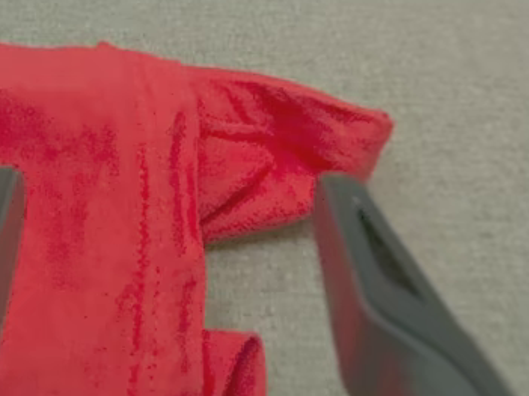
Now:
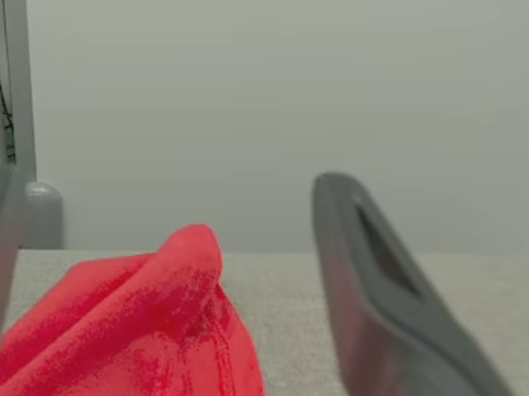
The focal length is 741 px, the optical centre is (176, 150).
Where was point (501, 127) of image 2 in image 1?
out of view
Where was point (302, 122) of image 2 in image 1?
out of view
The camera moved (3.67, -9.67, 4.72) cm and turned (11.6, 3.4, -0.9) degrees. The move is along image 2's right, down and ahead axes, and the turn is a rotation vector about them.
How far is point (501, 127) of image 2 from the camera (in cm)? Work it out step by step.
Same point in image 1: out of view, so can't triangulate
Depth by eye ≈ 62.7 cm
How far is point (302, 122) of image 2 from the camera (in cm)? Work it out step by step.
Same point in image 1: out of view, so can't triangulate
Depth by eye ≈ 63.4 cm
